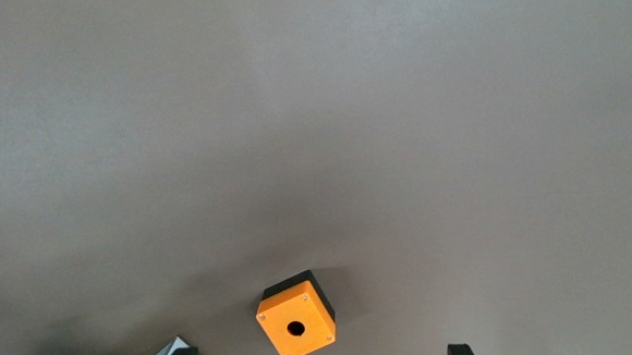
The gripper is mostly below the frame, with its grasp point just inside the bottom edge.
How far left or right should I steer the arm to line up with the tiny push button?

0.054 meters to the left

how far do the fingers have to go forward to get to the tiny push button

Around 0.336 meters

